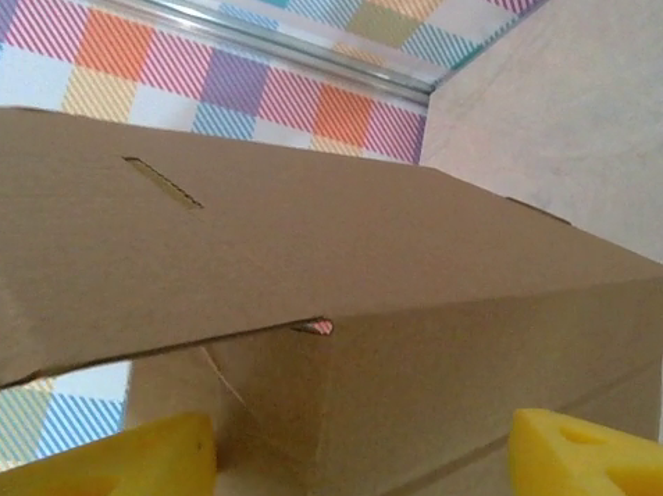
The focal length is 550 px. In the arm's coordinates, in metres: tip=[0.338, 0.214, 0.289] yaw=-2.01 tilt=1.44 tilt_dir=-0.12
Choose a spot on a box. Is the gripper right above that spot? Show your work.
Box: pixel (367, 313)
Where the gripper would land: right of the image
Error right in the image ≈ 0.015 m (as if seen from straight overhead; perspective puts the point's pixel left of the landing spot)
Error up in the image ≈ 0.015 m
Image right, in the arm's axes = (cos(yaw), sin(yaw)) = (cos(-2.01), sin(-2.01)) = (-0.425, -0.905)
Image up, in the arm's axes = (-sin(yaw), cos(yaw)) = (0.905, -0.425)
Move = error right × image right + error up × image up = 0.015 × (-0.425, -0.905) + 0.015 × (0.905, -0.425) = (0.007, -0.020) m
Target = tip + move = (0.338, 0.214) + (0.007, -0.020) = (0.345, 0.194) m
Distance to move = √(0.007² + (-0.020)²) = 0.021 m
Lined up (within 0.02 m)? 0.021 ≥ 0.02, so no
